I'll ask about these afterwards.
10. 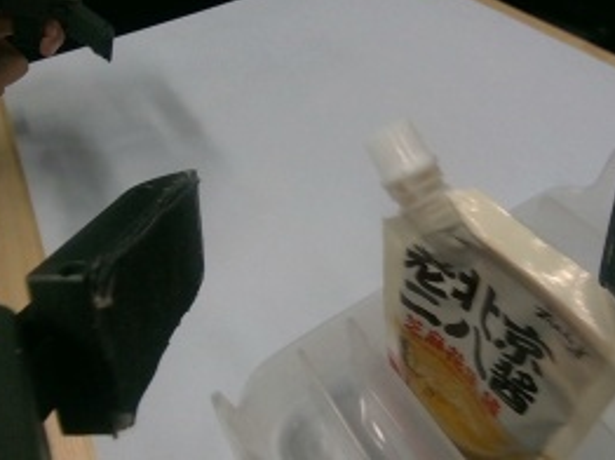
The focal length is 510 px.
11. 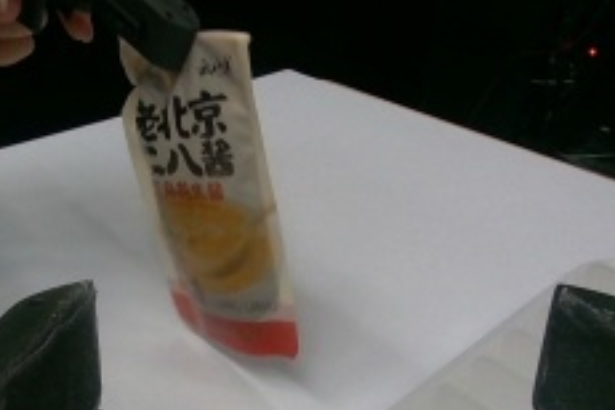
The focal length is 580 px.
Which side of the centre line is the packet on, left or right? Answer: left
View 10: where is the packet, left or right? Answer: right
